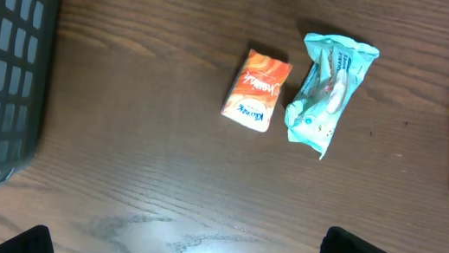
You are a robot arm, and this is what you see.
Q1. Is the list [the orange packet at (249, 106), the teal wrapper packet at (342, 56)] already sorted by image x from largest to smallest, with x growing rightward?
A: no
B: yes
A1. A

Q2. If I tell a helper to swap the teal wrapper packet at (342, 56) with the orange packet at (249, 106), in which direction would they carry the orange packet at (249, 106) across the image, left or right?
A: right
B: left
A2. A

